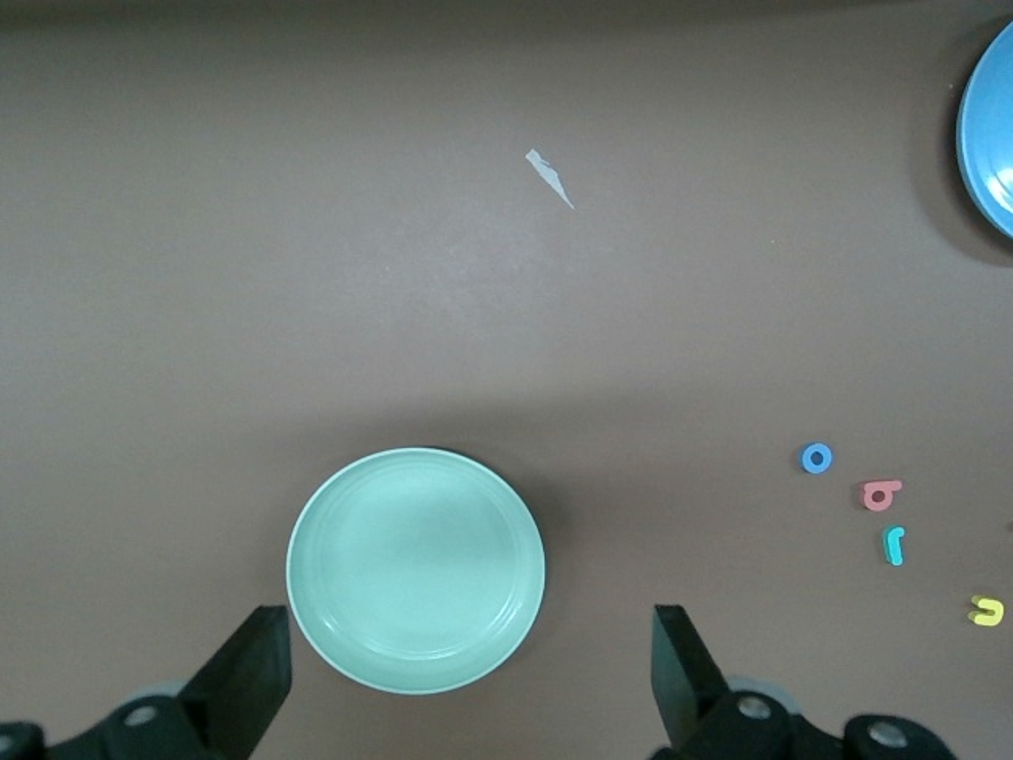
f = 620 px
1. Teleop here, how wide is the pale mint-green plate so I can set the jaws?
roughly 19.8 cm
